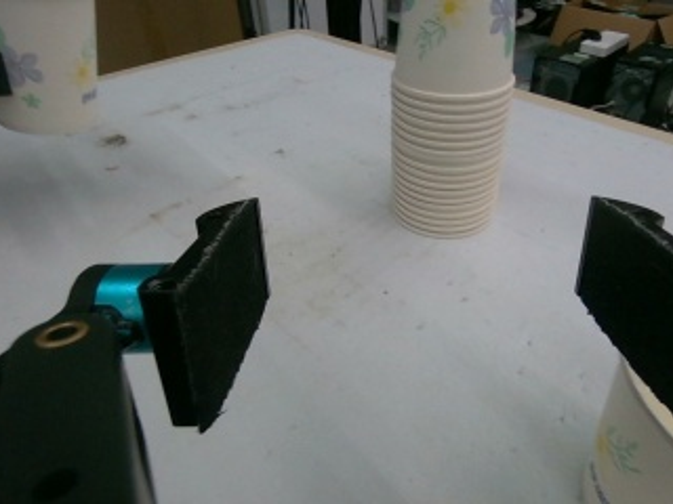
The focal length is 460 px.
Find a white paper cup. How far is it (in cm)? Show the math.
Pixel: (457, 34)
Edges: (398, 47), (512, 47)
Apparent size = 512 - 398 = 114 px
Physical size ≈ 6.0 cm
Depth = focal length × physical size / apparent size = 460 × 6.0 / 114 = 24.2 cm
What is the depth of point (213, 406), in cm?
7.9
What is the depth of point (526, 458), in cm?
18.6
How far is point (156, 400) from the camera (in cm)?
20.9
